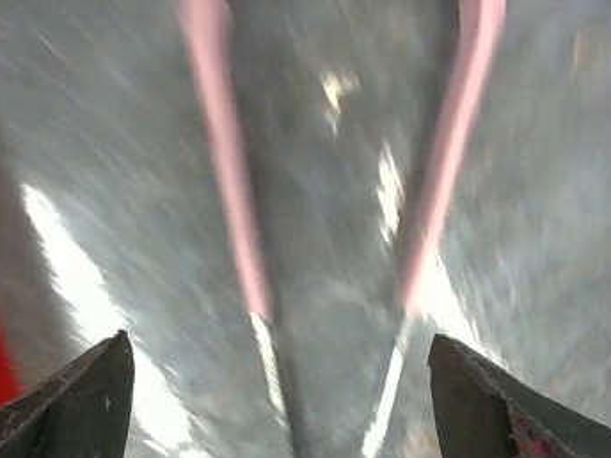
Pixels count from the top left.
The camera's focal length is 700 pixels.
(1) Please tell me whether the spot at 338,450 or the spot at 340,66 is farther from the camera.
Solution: spot at 338,450
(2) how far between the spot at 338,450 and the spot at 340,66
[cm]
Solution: 12
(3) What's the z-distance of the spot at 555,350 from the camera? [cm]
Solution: 23
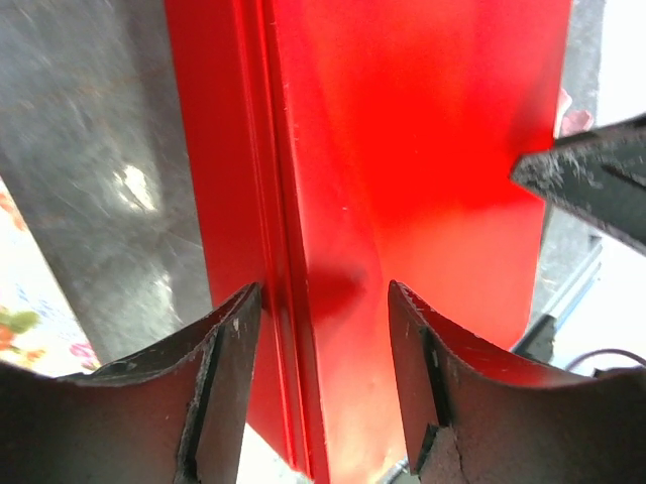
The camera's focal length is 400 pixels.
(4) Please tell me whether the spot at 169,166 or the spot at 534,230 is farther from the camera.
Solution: spot at 534,230
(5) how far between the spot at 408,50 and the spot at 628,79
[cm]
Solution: 51
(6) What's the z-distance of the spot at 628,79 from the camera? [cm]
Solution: 49
